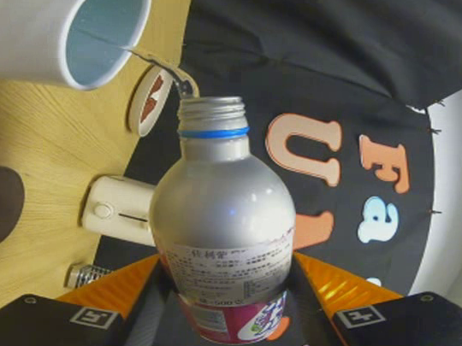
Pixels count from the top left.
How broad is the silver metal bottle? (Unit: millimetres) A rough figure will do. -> 60 mm
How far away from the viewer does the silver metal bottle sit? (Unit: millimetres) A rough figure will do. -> 100 mm
